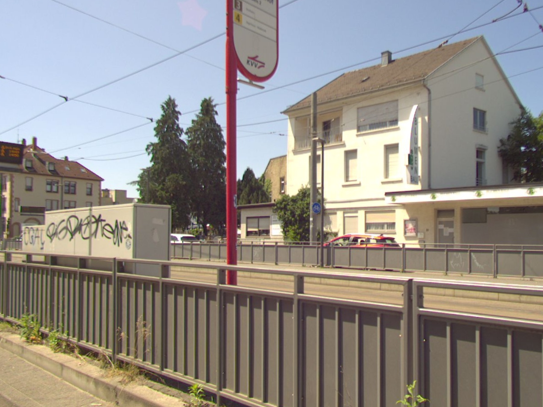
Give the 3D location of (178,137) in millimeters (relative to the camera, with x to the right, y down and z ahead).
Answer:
(-10109, -6994, 50575)

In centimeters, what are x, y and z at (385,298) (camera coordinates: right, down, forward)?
(275, 222, 1066)

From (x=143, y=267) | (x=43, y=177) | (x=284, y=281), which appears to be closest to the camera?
(x=143, y=267)

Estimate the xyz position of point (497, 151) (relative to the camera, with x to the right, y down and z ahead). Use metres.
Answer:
(15.15, -3.40, 29.52)

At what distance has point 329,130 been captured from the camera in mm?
34533

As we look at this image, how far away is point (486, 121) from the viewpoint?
29034 millimetres

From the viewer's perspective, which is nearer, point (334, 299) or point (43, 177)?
point (334, 299)

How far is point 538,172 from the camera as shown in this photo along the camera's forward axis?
28.0 meters

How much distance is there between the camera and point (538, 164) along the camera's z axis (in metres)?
28.0

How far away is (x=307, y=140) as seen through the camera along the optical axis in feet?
109

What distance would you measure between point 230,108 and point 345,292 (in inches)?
357

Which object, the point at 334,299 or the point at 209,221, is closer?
the point at 334,299

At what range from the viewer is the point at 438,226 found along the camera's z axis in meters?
25.0

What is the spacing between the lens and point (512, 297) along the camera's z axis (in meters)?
9.39

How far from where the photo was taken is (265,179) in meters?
66.3

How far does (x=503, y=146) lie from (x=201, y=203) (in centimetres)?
3139

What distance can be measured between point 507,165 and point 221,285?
78.2 feet

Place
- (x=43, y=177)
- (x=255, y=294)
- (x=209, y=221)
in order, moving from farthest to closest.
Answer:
(x=43, y=177) > (x=209, y=221) > (x=255, y=294)

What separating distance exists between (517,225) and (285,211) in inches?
601

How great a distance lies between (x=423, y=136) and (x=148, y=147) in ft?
108

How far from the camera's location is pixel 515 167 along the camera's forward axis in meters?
30.6

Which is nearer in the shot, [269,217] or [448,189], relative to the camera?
[448,189]

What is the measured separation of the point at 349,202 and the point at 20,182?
64.8m
